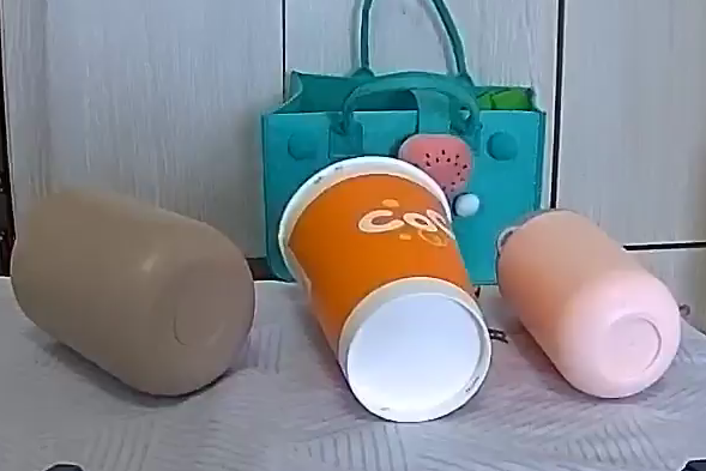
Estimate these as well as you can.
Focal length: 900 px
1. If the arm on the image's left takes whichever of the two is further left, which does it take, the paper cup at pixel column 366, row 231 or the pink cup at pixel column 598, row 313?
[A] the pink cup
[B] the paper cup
B
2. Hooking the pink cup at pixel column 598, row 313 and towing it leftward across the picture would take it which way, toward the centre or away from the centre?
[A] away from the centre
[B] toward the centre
B
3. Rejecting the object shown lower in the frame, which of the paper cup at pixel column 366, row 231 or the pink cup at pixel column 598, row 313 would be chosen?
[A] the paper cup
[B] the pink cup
A
